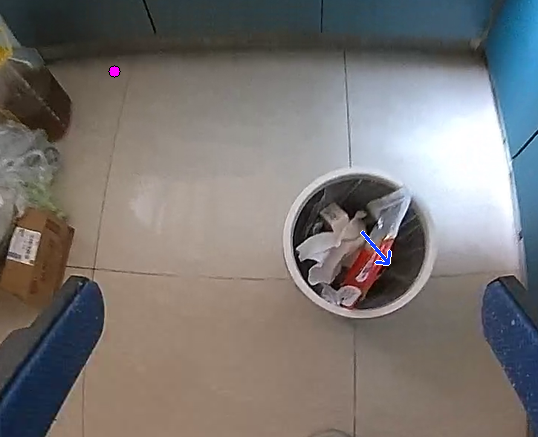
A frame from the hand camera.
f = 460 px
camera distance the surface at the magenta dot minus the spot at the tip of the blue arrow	34 cm
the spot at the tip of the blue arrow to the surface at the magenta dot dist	88 cm
